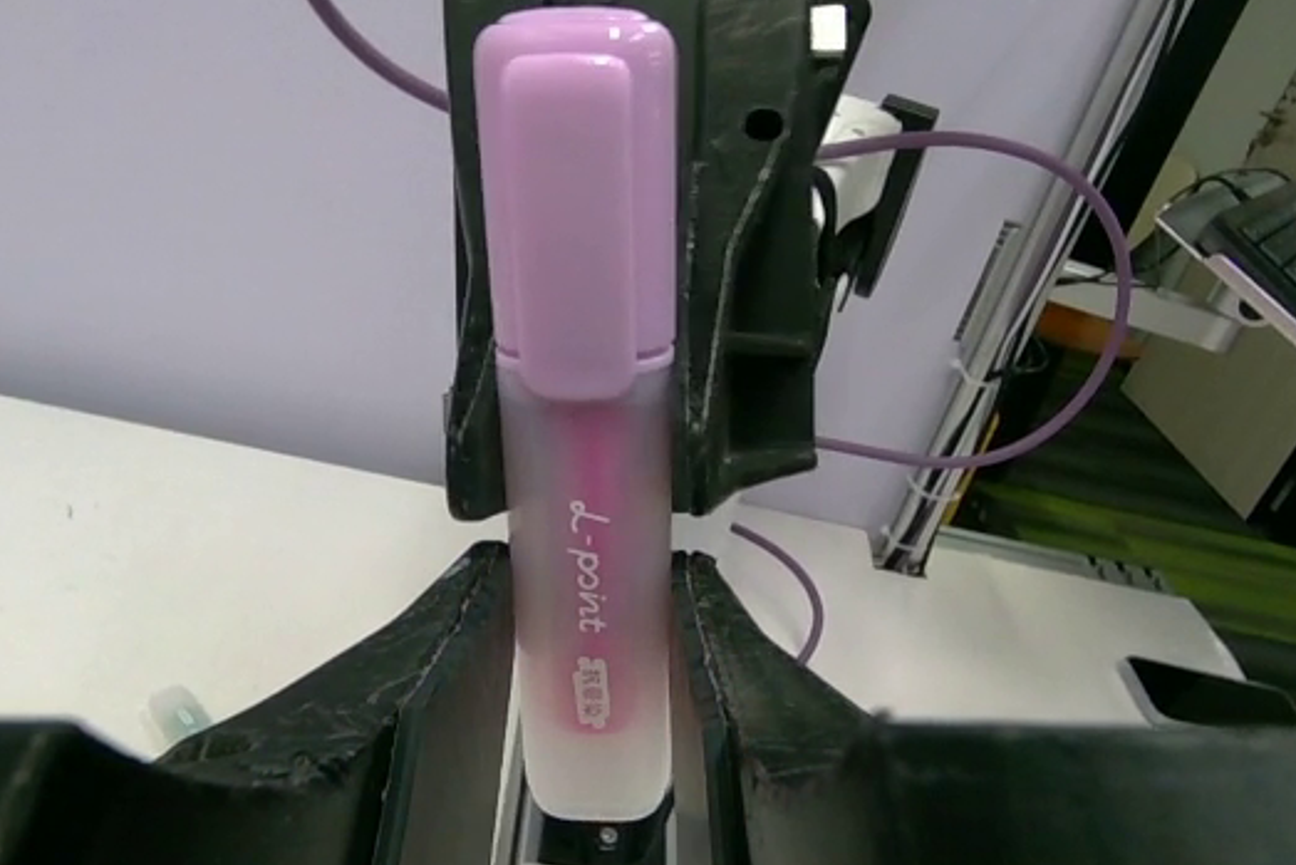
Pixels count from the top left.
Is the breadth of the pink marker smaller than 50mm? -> Yes
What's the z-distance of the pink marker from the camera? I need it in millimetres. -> 110
